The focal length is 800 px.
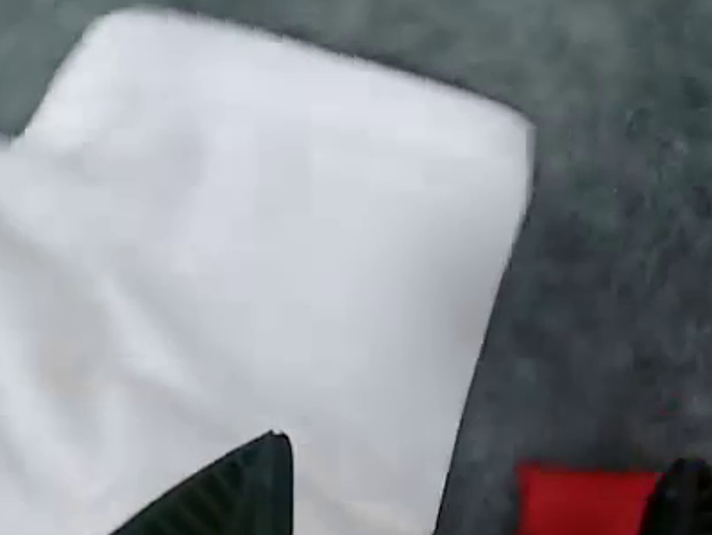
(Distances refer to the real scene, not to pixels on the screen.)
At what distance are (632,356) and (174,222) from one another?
12.5cm

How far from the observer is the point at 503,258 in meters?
0.207

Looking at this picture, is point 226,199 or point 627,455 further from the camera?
point 627,455

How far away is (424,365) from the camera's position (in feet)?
0.680

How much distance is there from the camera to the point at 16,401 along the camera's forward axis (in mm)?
191

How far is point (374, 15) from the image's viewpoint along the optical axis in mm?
195

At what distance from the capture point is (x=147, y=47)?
0.186m

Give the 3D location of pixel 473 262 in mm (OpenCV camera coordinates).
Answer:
(30, -1, 206)

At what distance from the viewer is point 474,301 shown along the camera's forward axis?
0.208m

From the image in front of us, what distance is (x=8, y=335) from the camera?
0.188m

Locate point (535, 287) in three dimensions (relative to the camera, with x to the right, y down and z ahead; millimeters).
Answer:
(47, 5, 210)

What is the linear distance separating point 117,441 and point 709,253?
16.2 cm

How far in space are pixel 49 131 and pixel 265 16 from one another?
55mm

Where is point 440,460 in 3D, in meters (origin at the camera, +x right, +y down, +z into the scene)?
(0.023, 0.051, 0.211)

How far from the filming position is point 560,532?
0.203 m

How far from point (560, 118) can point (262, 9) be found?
3.05 inches

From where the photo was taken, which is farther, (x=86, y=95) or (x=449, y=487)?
(x=449, y=487)

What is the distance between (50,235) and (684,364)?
0.549 feet

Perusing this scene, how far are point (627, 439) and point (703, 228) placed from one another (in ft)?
0.198

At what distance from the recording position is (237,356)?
199mm

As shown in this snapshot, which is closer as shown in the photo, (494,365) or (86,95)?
(86,95)
